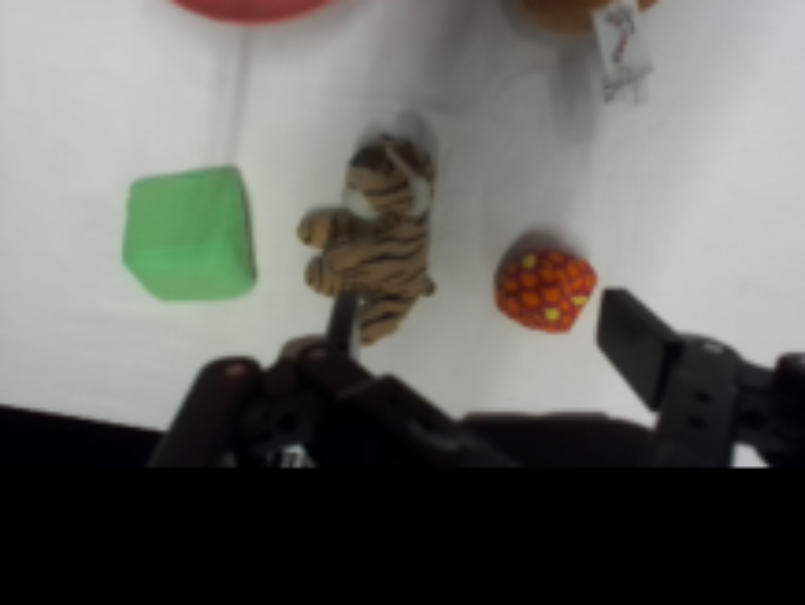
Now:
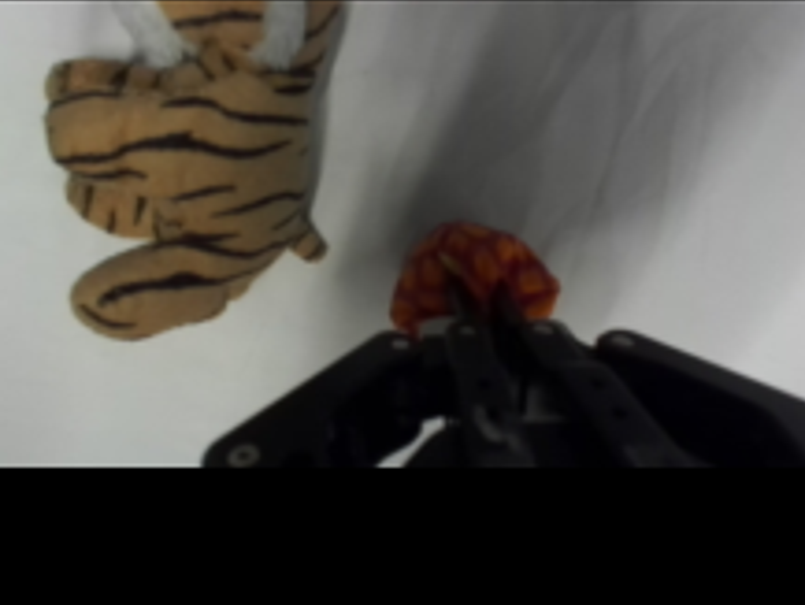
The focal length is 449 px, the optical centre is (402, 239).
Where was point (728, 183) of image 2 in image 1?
[657, 219]
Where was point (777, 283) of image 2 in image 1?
[702, 269]
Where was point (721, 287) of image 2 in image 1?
[668, 276]
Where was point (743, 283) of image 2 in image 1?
[681, 272]
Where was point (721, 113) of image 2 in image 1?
[642, 184]
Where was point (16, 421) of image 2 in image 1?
hidden
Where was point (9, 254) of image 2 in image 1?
[269, 314]
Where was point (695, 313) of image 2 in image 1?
[656, 293]
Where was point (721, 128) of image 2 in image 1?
[644, 191]
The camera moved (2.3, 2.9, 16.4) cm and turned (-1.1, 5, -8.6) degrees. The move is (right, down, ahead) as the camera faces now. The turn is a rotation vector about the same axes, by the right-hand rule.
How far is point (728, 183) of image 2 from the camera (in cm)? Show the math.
Same point in image 1: (657, 219)
Lens distortion: small
With the camera's turn undone = (657, 219) rotated by (1.1, -5, 8.6) degrees = (608, 245)
Parallax in x = 608 - 728 = -120 px
Pixels from centre = 608 - 402 = 206 px
Depth = (focal length * move right - pixels from centre * move ahead) / parallax = (449 * 2.3 - 206 * 16.4) / (-120) = (1032.7 - 3378.4) / (-120) = -2345.7 / (-120) = 19.5 cm
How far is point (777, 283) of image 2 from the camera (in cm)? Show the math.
Same point in image 1: (702, 269)
Lens distortion: small
With the camera's turn undone = (702, 269) rotated by (1.1, -5, 8.6) degrees = (641, 298)
Parallax in x = 641 - 777 = -136 px
Pixels from centre = 641 - 402 = 239 px
Depth = (focal length * move right - pixels from centre * move ahead) / parallax = (449 * 2.3 - 239 * 16.4) / (-136) = (1032.7 - 3919.6) / (-136) = -2886.9 / (-136) = 21.2 cm
